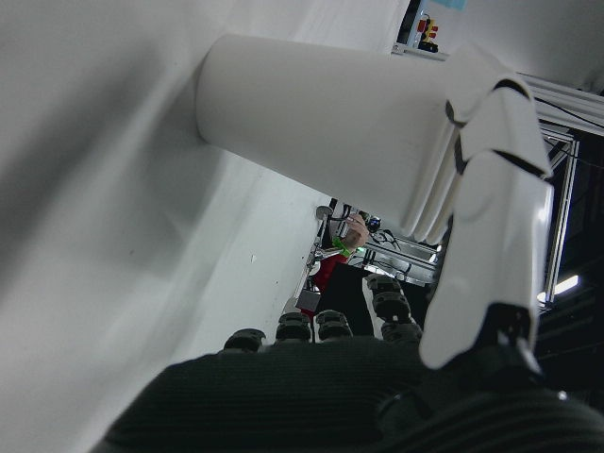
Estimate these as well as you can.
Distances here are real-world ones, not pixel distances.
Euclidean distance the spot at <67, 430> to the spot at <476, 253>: 18.4 centimeters
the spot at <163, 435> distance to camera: 7.8 centimeters
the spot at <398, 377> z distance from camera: 9.1 centimeters
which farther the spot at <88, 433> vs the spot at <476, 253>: the spot at <88, 433>
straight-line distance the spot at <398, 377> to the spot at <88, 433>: 17.2 centimeters
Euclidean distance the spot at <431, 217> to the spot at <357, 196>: 3.2 centimeters
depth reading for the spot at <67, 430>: 18.1 centimeters
